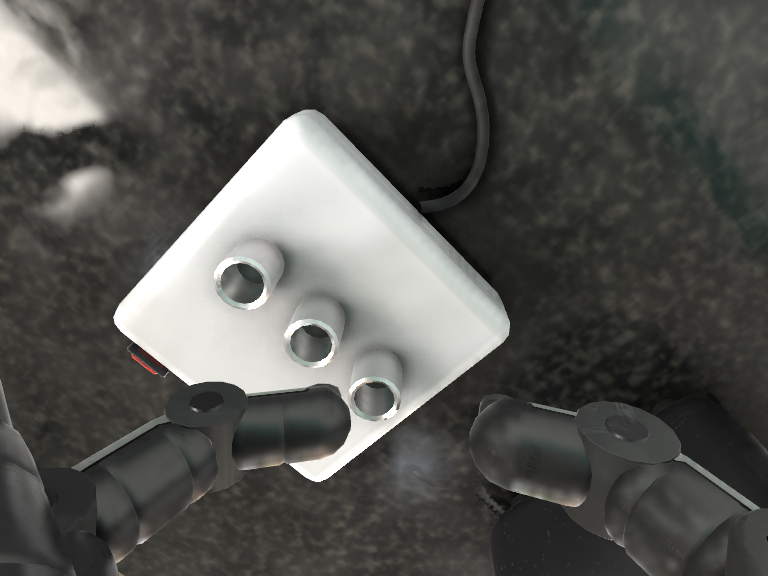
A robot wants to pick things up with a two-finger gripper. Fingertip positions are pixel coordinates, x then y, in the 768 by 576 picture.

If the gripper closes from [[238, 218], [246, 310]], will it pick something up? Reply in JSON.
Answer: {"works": true}

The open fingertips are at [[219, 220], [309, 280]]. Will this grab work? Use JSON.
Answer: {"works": true}

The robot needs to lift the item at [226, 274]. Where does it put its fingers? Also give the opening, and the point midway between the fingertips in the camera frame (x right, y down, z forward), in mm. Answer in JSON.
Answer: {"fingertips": [[192, 265], [318, 266]], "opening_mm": 58, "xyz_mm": [-59, -10, 245]}

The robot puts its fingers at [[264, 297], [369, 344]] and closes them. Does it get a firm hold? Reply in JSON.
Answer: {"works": false, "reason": "blocked"}

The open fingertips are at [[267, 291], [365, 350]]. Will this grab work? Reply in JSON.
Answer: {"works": false, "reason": "blocked"}

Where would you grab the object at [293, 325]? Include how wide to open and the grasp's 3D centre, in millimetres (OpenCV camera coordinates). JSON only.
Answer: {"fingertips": [[299, 377], [335, 263]], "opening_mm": 64, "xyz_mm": [-32, 17, 255]}

